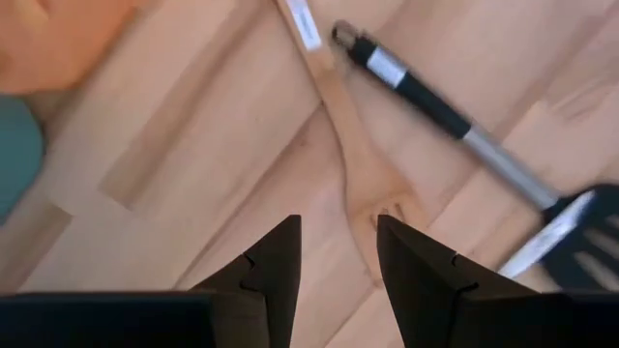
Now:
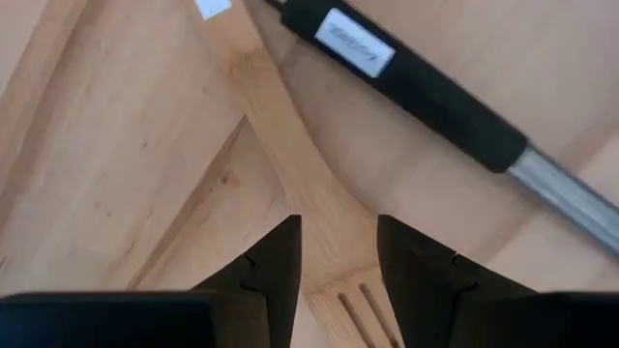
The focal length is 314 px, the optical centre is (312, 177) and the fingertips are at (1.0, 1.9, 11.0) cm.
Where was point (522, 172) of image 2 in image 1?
[470, 141]
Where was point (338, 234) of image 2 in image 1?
[372, 177]
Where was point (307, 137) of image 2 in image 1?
[358, 120]
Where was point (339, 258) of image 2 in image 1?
[373, 191]
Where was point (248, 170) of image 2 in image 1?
[317, 139]
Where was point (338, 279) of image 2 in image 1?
[371, 204]
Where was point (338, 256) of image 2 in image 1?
[372, 190]
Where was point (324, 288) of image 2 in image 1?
[362, 209]
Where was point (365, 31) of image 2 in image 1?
[391, 63]
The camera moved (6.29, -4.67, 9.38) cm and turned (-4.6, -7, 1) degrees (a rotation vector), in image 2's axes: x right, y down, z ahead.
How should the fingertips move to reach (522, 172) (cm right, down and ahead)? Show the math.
In image 1: (470, 141)
Lens distortion: small
Corrected for the turn = (470, 141) rotated by (4.6, 7, -1) degrees = (523, 108)
Parallax in y = 108 − 172 = -64 px
Pixels from centre = 108 − 177 = -69 px
Depth = (focal length × move down − pixels from centre × move ahead) / parallax = (314 × (-4.67) − (-69) × 9.38) / (-64) = (-1466.38 − (-647.22)) / (-64) = -819.16 / (-64) = 12.8 cm
Right of the camera ≈ 8.7 cm
Down from the camera ≈ -0.2 cm
Offset = (right, down, depth) − fingertips = (8.7, -0.2, 12.8) − (1.0, 1.9, 11.0) = (7.7, -2.1, 1.8) cm
Between the fingers? no
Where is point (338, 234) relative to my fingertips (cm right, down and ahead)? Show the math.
In image 1: (372, 177)
Lens distortion: small
Corrected for the turn = (372, 177) rotated by (4.6, 7, -1) degrees = (413, 150)
Parallax in y = 150 − 234 = -84 px
Pixels from centre = 150 − 177 = -27 px
Depth = (focal length × move down − pixels from centre × move ahead) / parallax = (314 × (-4.67) − (-27) × 9.38) / (-84) = (-1466.38 − (-253.26)) / (-84) = -1213.12 / (-84) = 14.4 cm
Right of the camera = (x − centre x) × depth / focal length = (338 − 312) × 14.4 / 314 = 1.2 cm
Down from the camera = (y − centre y) × depth / focal length = (234 − 177) × 14.4 / 314 = 2.6 cm
Offset = (right, down, depth) − fingertips = (1.2, 2.6, 14.4) − (1.0, 1.9, 11.0) = (0.2, 0.7, 3.4) cm
Between the fingers? no
